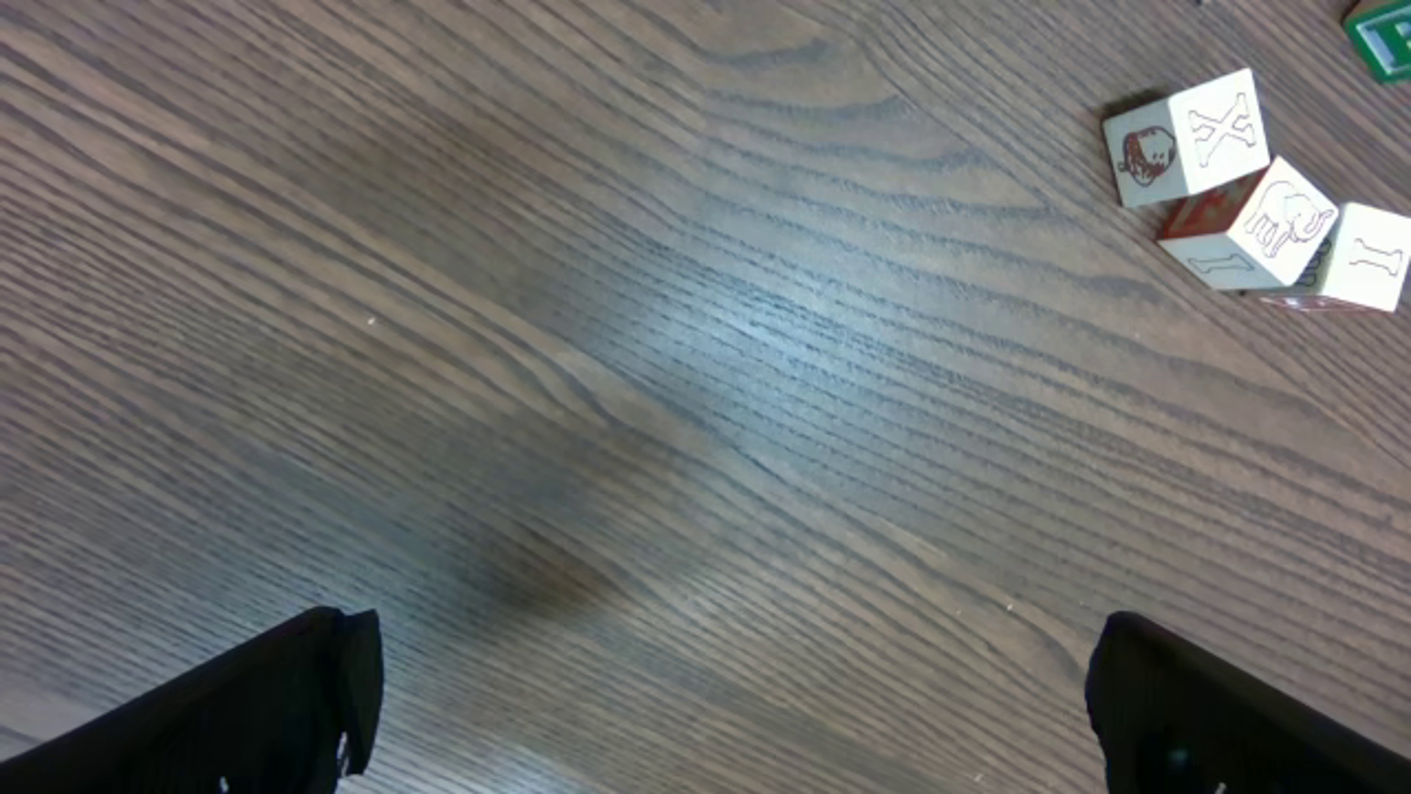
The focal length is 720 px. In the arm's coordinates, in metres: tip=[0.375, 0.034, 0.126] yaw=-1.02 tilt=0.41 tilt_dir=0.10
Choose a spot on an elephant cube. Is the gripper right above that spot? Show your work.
Elephant cube: at (1354, 274)
Going straight down, the gripper lands at: (627, 466)
Gap right in the picture ≈ 0.232 m
Gap up in the picture ≈ 0.063 m
Picture right, in the arm's axes = (cos(yaw), sin(yaw)) = (cos(-1.02), sin(-1.02)) = (0.523, -0.852)
Picture up, in the arm's axes = (-sin(yaw), cos(yaw)) = (0.852, 0.523)
Move = gap right × picture right + gap up × picture up = 0.232 × (0.523, -0.852) + 0.063 × (0.852, 0.523) = (0.175, -0.165) m
Target = tip + move = (0.375, 0.034) + (0.175, -0.165) = (0.550, -0.131) m
Distance to move = √(0.175² + (-0.165)²) = 0.241 m
Lined up (within 0.02 m)? 0.241 ≥ 0.02, so no
